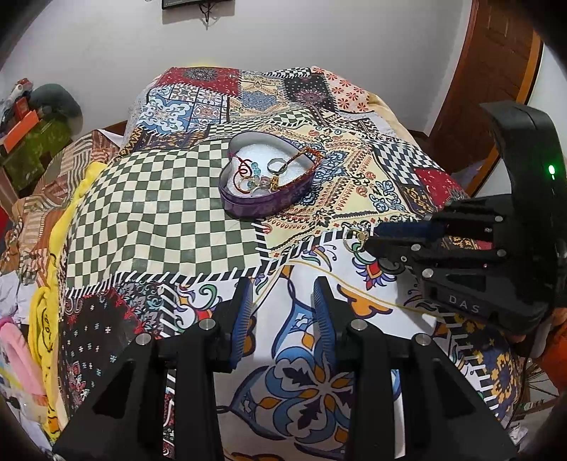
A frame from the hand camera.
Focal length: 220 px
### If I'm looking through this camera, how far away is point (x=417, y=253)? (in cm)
12.3

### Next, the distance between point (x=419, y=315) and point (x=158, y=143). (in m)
0.390

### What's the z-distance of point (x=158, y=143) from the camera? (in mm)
286

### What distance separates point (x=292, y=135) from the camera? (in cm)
32.0

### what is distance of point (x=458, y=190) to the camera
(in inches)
12.1

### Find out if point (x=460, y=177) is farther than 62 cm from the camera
yep

